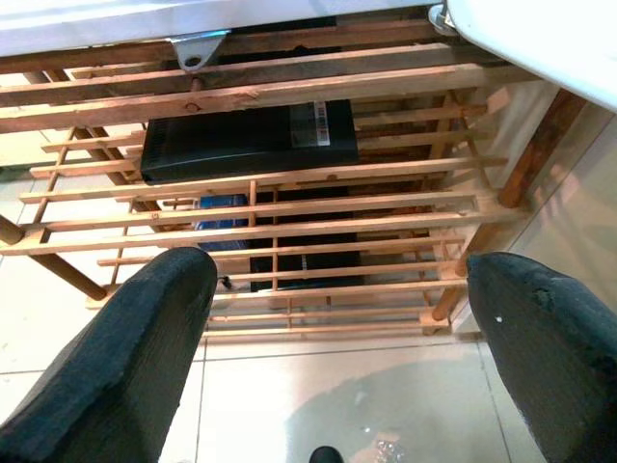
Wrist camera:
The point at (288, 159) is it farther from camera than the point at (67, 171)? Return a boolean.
false
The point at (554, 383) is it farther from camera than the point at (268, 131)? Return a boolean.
false
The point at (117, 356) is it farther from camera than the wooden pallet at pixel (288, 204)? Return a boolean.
false
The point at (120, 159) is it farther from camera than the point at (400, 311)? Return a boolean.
false
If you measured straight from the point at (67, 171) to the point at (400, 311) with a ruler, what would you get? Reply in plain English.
The straight-line distance between the point at (67, 171) and the point at (400, 311) is 63.0 centimetres.
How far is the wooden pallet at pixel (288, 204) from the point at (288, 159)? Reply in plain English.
The Euclidean distance from the wooden pallet at pixel (288, 204) to the point at (288, 159) measures 5.0 centimetres.
